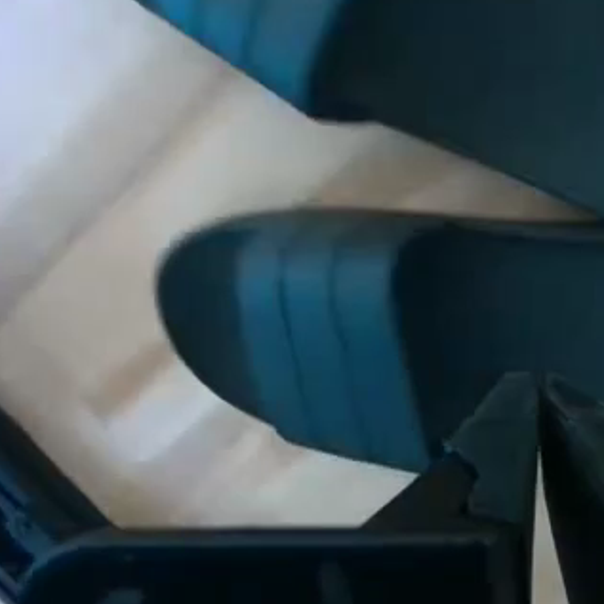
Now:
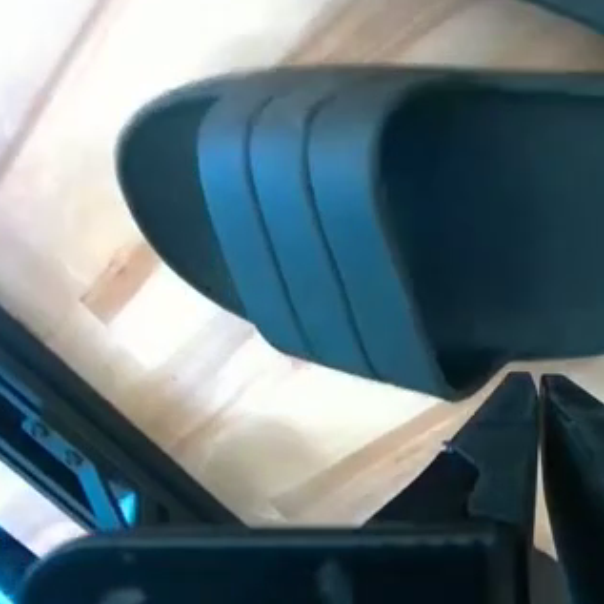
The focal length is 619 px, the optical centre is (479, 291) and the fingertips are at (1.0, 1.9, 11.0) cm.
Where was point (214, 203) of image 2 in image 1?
[248, 313]
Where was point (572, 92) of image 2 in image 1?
[531, 236]
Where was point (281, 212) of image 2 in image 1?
[306, 321]
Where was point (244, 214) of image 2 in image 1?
[273, 323]
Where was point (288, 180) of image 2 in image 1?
[316, 295]
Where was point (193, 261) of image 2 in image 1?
[206, 365]
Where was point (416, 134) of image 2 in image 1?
[419, 263]
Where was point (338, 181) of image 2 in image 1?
[358, 298]
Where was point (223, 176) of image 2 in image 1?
[259, 291]
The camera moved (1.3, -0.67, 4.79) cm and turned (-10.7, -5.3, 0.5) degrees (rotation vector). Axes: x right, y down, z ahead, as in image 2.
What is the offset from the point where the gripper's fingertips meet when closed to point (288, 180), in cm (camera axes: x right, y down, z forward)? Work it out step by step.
In image 1: (316, 295)
Lens distortion: small
With the camera's turn undone = (316, 295) rotated by (10.7, 5.3, -0.5) degrees = (374, 180)
Disparity in x = 374 - 288 = 86 px
Pixels from centre = 374 - 479 = -105 px
Depth = (focal length · move right - pixels from centre · move ahead) / disparity = (619 · 1.3 - (-105) · 4.79) / 86 = (804.7 - (-502.95)) / 86 = 1307.65 / 86 = 15.2 cm
Right of the camera = (x - centre x) · depth / focal length = (288 - 479) · 15.2 / 619 = -4.7 cm
Down from the camera = (y - centre y) · depth / focal length = (180 - 291) · 15.2 / 619 = -2.7 cm
Offset = (right, down, depth) - fingertips = (-4.7, -2.7, 15.2) - (1.0, 1.9, 11.0) = (-5.7, -4.6, 4.2) cm
If I closed now, would that point be between the fingertips? no
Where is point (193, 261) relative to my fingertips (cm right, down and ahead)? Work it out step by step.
In image 1: (206, 365)
Lens distortion: small
With the camera's turn undone = (206, 365) rotated by (10.7, 5.3, -0.5) degrees = (273, 250)
Disparity in x = 273 - 193 = 80 px
Pixels from centre = 273 - 479 = -206 px
Depth = (focal length · move right - pixels from centre · move ahead) / disparity = (619 · 1.3 - (-206) · 4.79) / 80 = (804.7 - (-986.74)) / 80 = 1791.44 / 80 = 22.4 cm
Right of the camera = (x - centre x) · depth / focal length = (193 - 479) · 22.4 / 619 = -10.3 cm
Down from the camera = (y - centre y) · depth / focal length = (261 - 291) · 22.4 / 619 = -1.1 cm
Offset = (right, down, depth) - fingertips = (-10.3, -1.1, 22.4) - (1.0, 1.9, 11.0) = (-11.3, -3.0, 11.4) cm
If I closed now, would that point be between the fingertips? no
